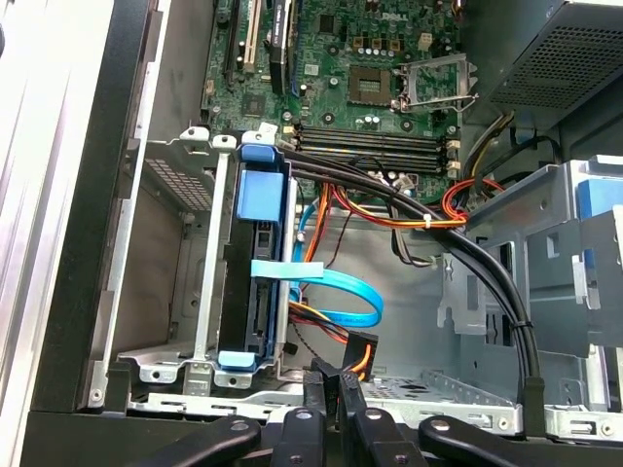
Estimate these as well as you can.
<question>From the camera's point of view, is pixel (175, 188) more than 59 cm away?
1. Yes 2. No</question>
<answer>2</answer>
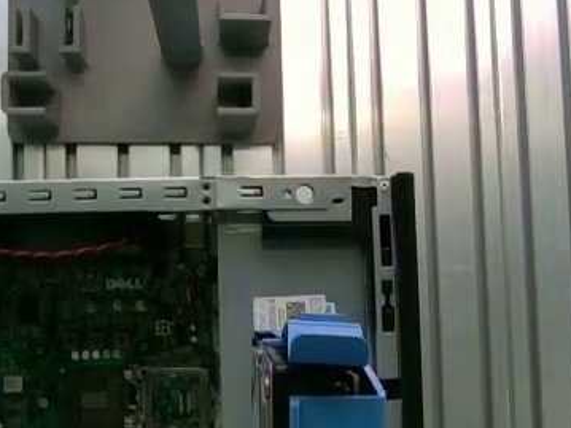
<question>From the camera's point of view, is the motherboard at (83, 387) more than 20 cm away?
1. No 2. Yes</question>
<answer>2</answer>
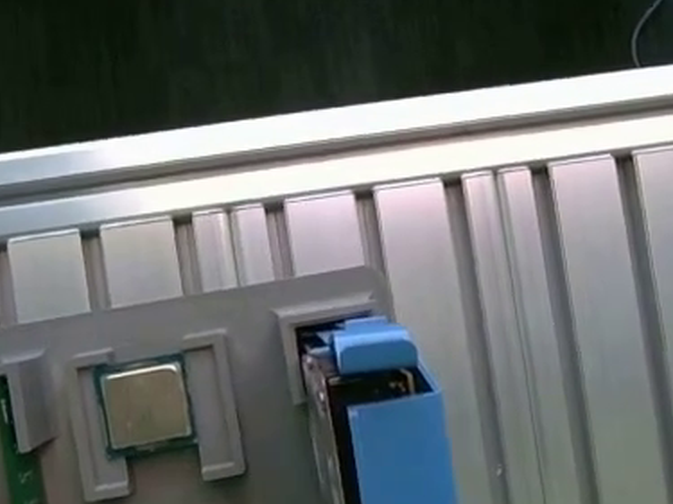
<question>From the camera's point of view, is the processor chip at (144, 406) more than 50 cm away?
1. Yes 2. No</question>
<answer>2</answer>
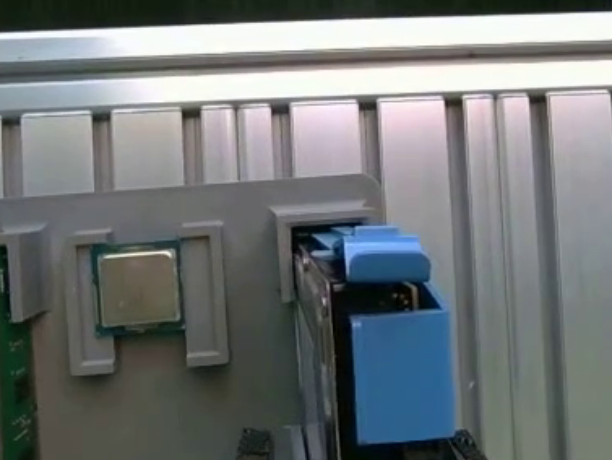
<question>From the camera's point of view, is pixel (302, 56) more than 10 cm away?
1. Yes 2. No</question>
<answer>1</answer>
